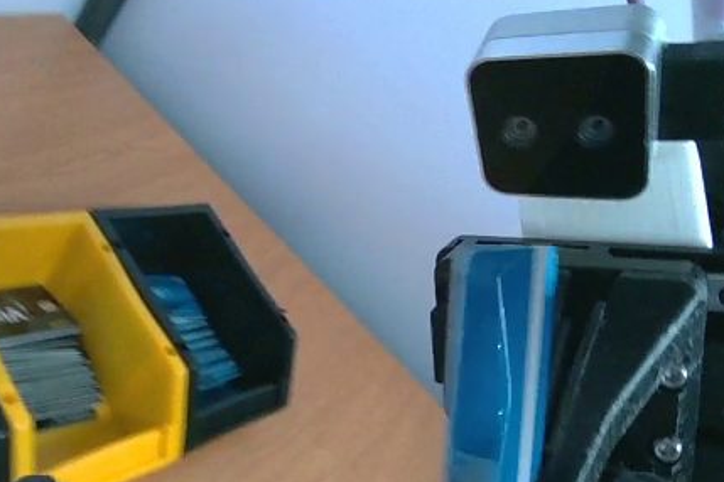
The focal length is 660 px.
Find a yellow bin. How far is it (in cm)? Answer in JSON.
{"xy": [61, 251], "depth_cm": 46.6}
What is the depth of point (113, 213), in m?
0.481
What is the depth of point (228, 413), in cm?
48.4
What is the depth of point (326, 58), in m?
0.724
